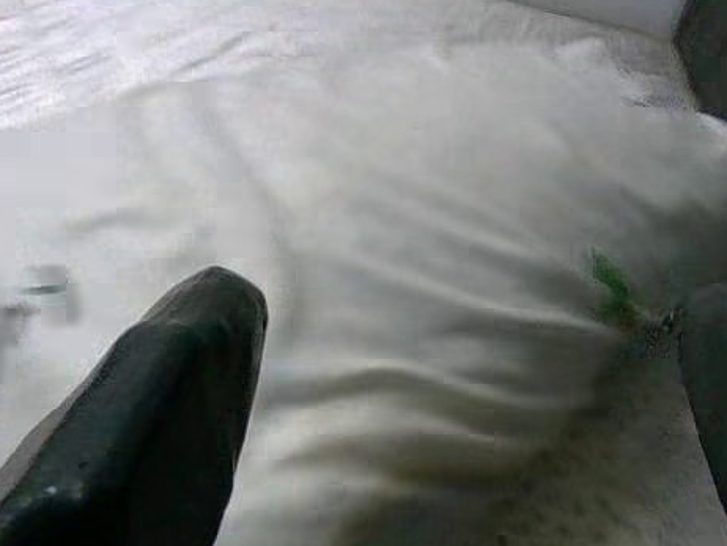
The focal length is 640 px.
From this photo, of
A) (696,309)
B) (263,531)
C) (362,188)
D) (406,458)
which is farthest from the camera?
(362,188)

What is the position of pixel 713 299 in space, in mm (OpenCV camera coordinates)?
(52, 4, 92)

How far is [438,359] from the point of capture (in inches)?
9.74

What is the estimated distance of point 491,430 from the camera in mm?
260

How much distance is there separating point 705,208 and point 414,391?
0.961ft

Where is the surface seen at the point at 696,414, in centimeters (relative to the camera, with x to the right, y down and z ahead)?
(5.0, 2.2, 9.3)

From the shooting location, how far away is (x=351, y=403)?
222mm

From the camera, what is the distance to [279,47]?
864mm

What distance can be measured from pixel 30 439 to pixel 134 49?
797mm

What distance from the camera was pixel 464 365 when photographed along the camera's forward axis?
0.254m

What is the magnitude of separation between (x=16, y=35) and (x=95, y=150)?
0.527 meters

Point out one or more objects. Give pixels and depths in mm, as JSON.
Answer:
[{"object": "pillow", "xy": [435, 222], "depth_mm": 292}]

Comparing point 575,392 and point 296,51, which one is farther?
point 296,51

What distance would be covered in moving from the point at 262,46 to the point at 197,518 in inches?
33.63

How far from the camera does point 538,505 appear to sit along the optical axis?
1.208ft

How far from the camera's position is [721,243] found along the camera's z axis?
428mm

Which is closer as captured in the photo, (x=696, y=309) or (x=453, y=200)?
(x=696, y=309)

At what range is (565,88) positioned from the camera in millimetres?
447
